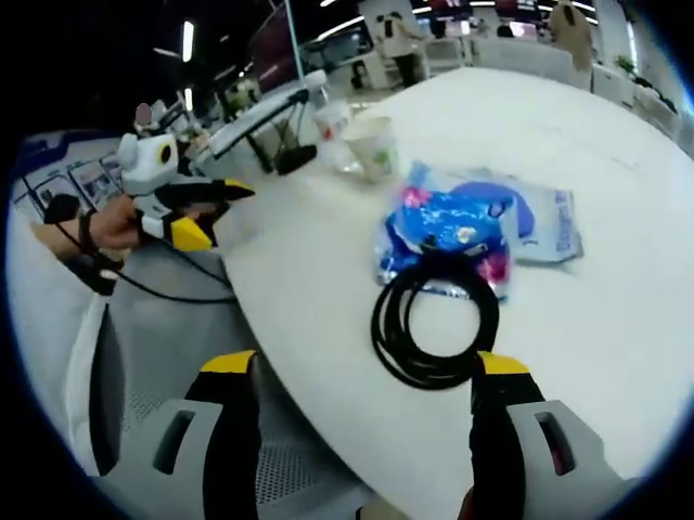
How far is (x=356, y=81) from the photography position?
11.542 ft

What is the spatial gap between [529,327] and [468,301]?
2.36 inches

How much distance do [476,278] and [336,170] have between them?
30.5 cm

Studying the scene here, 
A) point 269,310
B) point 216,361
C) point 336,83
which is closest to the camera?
point 216,361

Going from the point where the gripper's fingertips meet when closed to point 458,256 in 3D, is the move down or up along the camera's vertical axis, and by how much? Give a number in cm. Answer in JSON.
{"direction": "up", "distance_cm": 5.4}

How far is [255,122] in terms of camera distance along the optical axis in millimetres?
372

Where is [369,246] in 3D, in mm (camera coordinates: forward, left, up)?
(251, -14, 9)

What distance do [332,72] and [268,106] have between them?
15.256 feet

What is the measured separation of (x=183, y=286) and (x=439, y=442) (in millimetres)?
344

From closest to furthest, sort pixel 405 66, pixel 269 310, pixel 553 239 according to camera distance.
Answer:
pixel 553 239 < pixel 269 310 < pixel 405 66

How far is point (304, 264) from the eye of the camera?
27.0cm

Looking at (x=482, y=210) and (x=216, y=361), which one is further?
(x=482, y=210)

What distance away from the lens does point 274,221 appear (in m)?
0.35

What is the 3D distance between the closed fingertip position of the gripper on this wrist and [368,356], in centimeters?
5.9

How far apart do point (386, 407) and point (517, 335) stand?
0.386 feet

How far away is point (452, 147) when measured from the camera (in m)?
0.31

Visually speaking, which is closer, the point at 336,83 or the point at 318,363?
the point at 318,363

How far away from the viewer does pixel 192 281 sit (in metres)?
0.28

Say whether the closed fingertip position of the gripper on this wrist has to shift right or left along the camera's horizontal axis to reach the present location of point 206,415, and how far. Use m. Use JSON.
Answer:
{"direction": "left", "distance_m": 0.062}

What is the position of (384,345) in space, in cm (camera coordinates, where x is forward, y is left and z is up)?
(17.5, -2.3, -7.3)

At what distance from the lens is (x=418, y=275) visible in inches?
7.63

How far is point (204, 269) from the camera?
12.33 inches

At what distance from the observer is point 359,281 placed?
0.23 m

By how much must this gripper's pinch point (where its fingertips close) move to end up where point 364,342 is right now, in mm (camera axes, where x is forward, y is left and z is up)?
(59, 4, -21)

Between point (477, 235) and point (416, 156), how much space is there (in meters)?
0.20

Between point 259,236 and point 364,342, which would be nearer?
point 364,342

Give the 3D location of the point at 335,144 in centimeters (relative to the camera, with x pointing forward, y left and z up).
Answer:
(32.3, 3.2, 16.8)
